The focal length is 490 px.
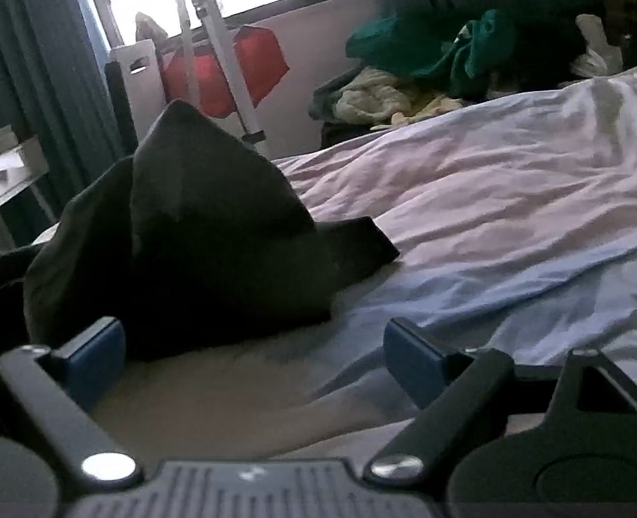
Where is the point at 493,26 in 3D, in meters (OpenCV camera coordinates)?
(0.517, -0.638, 1.233)

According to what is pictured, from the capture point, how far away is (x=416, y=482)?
6.0 centimetres

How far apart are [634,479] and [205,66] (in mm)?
1512

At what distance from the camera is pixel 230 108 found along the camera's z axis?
1463mm

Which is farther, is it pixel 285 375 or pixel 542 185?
pixel 542 185

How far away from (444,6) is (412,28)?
186 mm

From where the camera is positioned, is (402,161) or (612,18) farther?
(612,18)

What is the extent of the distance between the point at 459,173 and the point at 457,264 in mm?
189

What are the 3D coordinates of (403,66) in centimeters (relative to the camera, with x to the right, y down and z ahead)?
(28.5, -60.7, 149.0)

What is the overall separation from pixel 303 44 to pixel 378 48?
1.169ft

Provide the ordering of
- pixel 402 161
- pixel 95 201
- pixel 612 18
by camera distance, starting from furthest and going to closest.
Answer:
pixel 612 18 > pixel 402 161 > pixel 95 201

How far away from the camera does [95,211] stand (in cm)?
42.3

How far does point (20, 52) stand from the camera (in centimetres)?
166.9

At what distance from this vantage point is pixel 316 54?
173.8 centimetres

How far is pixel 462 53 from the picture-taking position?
1.321 metres

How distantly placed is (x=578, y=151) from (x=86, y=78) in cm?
180.5

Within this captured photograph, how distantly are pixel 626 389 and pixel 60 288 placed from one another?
43.0 centimetres

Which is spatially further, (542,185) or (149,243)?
(542,185)

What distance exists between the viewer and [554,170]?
1.762 ft

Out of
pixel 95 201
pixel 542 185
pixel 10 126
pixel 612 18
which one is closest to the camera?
pixel 95 201

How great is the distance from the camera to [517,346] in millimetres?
328

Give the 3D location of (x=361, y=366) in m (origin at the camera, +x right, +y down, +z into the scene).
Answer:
(0.032, 0.078, 0.352)

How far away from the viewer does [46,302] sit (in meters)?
0.399
